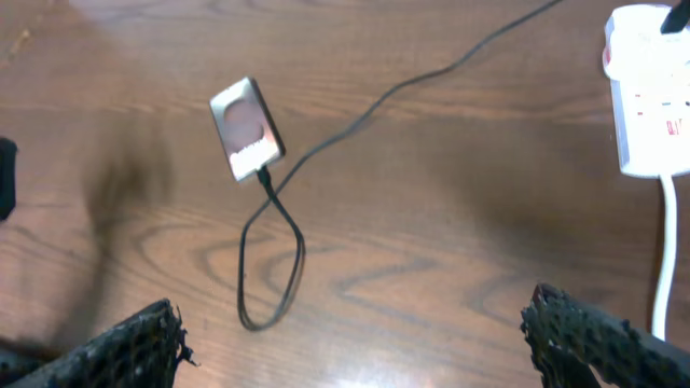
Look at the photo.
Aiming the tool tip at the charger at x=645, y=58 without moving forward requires 29.5cm right and 4.9cm up.
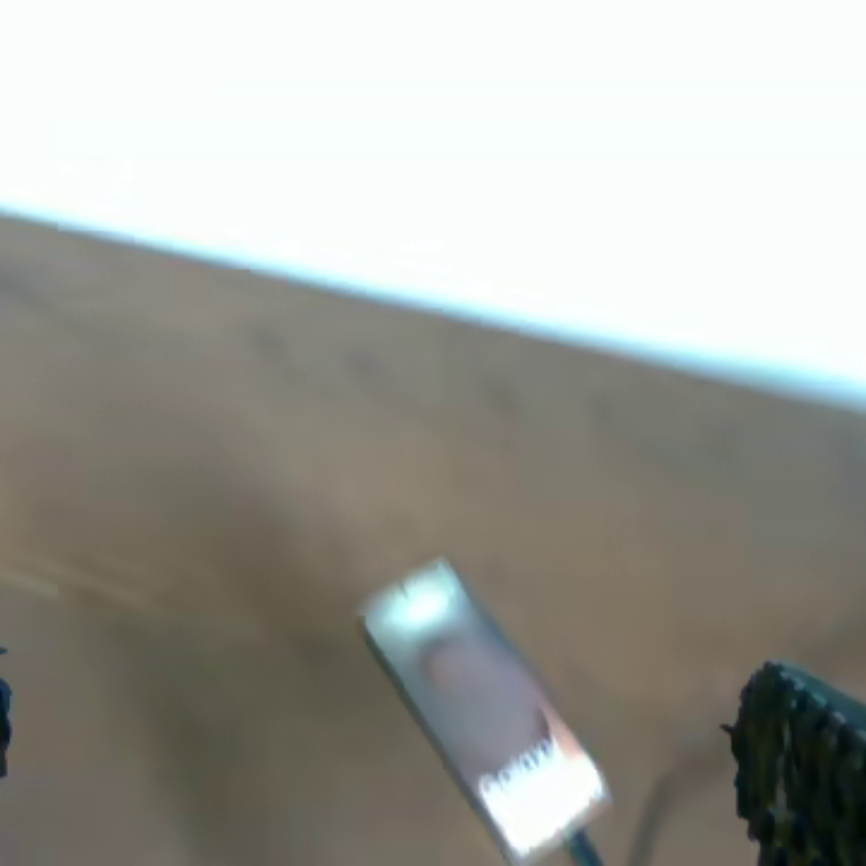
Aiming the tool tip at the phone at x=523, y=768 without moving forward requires 8.5cm right and 29.0cm down.
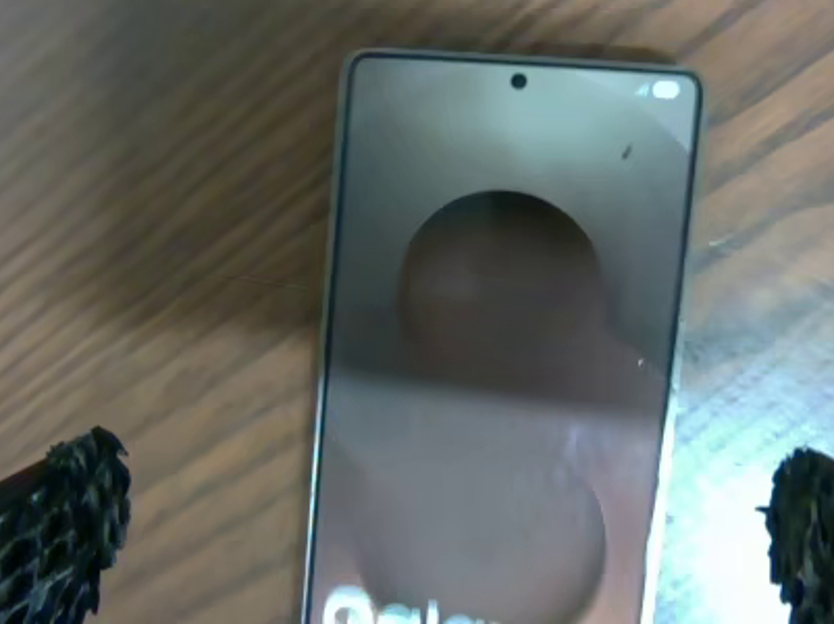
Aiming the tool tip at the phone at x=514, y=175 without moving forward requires 1.5cm right and 2.2cm up.
